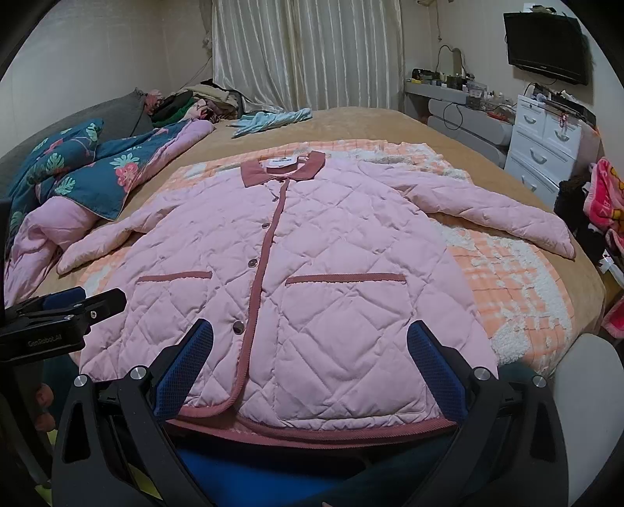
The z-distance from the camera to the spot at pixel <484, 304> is 0.25 meters.
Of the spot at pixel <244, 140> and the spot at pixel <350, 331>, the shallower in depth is the spot at pixel <350, 331>.
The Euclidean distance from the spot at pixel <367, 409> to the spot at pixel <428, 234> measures 0.25 meters.
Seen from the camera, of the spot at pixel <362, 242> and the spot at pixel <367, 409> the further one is the spot at pixel <362, 242>.
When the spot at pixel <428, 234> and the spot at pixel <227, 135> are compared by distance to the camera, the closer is the spot at pixel <428, 234>.
